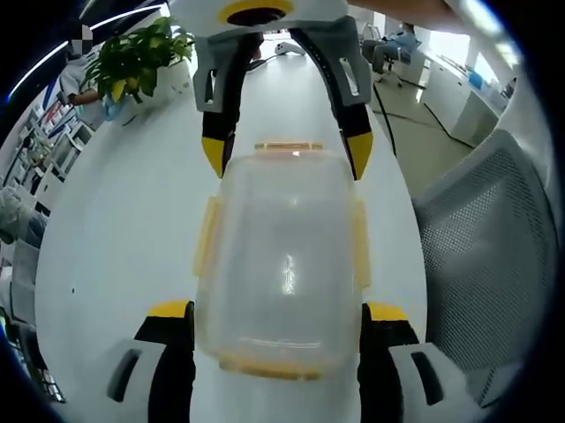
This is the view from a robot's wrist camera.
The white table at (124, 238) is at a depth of 0.216 m.
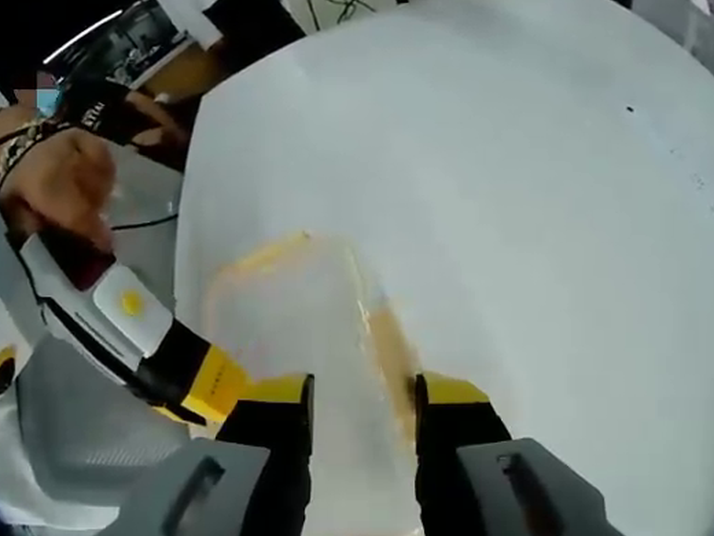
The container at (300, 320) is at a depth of 0.222 m.
